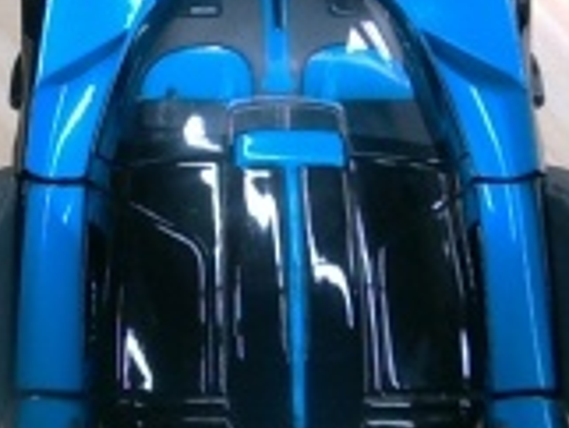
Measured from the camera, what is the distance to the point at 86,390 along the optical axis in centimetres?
7.9

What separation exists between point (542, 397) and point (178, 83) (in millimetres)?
51

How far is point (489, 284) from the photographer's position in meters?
0.084

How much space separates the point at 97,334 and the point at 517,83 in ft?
0.175

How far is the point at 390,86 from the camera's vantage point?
3.36 inches

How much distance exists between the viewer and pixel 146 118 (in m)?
0.083

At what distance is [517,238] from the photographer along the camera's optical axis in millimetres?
85

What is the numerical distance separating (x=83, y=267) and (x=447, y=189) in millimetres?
40

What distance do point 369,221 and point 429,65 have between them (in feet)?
0.063

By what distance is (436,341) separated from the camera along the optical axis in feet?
0.274

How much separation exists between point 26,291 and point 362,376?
36mm

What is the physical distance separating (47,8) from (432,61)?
0.144 ft

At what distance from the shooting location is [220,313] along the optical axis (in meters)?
0.080

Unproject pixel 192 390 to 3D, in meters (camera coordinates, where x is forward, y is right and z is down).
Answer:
(0.079, -0.010, 0.018)

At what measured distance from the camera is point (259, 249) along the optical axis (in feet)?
0.263

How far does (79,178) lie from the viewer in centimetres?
8.0

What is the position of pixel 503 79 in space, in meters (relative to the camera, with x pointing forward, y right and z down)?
(0.086, 0.024, -0.015)

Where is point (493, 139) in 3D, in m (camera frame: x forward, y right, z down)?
(0.085, 0.022, -0.008)
